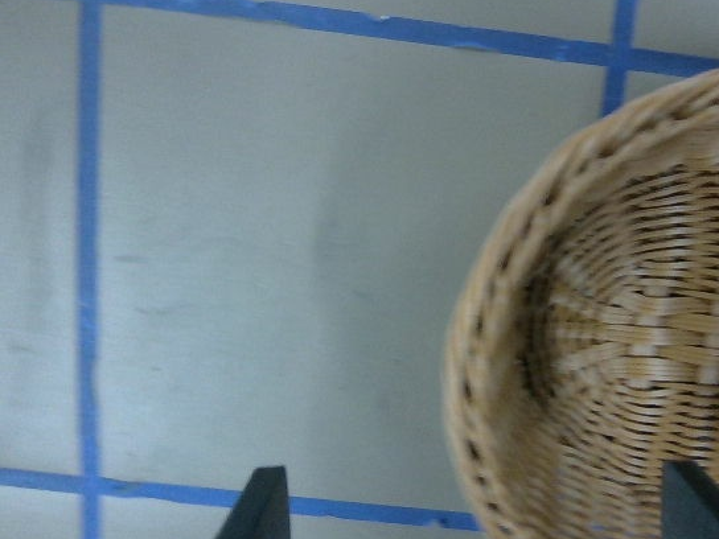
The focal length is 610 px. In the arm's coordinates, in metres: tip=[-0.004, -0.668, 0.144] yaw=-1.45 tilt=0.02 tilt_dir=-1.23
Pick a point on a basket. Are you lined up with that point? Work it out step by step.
Basket: pixel (641, 282)
Where the gripper would land: (449, 366)
Offset right in the picture ≈ 0.092 m
Offset up in the picture ≈ 0.029 m
Picture right, in the arm's axes = (cos(yaw), sin(yaw)) = (cos(-1.45), sin(-1.45)) = (0.121, -0.993)
Picture up, in the arm's axes = (-sin(yaw), cos(yaw)) = (0.993, 0.121)
Move = offset right * picture right + offset up * picture up = 0.092 * (0.121, -0.993) + 0.029 * (0.993, 0.121) = (0.040, -0.088) m
New position = tip + move = (-0.004, -0.668) + (0.040, -0.088) = (0.036, -0.756) m
Distance to move = sqrt(0.040^2 + (-0.088)^2) = 0.097 m
Lined up (within 0.02 m)? 0.097 >= 0.02, so no
